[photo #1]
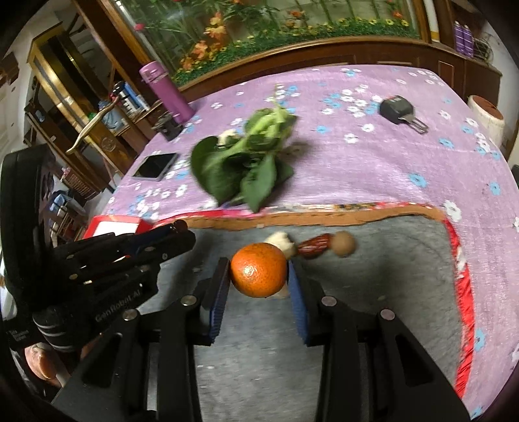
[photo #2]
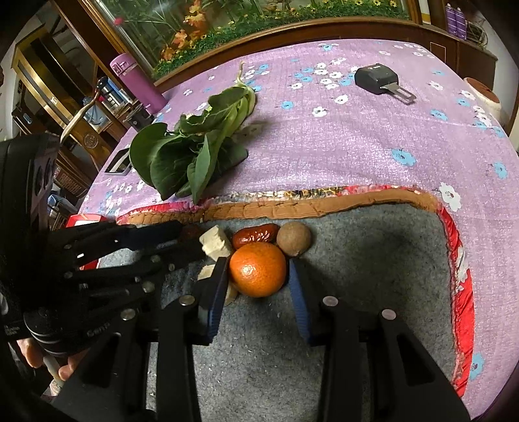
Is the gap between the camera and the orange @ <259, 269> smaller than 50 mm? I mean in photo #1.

nope

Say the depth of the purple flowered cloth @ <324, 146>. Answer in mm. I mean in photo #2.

approx. 171 mm

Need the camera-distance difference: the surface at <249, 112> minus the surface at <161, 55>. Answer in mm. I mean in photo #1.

approx. -588 mm

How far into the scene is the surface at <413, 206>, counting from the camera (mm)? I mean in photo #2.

approx. 98 mm

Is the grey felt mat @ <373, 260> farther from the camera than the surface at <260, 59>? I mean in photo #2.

nope

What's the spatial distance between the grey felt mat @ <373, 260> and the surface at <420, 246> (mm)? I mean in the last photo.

approx. 34 mm

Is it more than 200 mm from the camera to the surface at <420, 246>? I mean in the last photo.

nope

